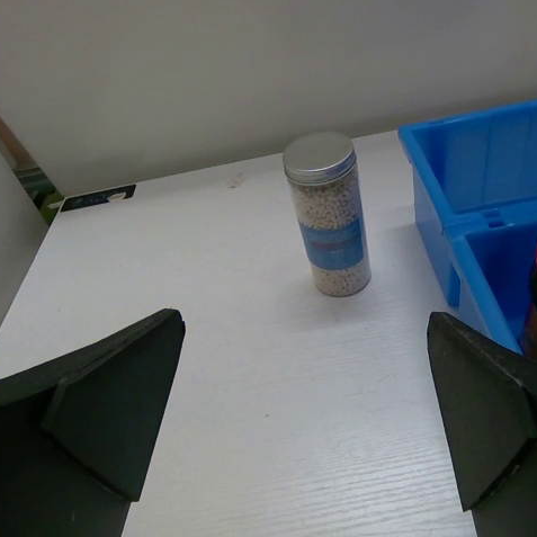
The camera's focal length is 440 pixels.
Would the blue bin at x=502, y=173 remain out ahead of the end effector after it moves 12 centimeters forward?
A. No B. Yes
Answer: B.
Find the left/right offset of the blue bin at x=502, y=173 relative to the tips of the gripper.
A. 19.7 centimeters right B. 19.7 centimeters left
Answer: A.
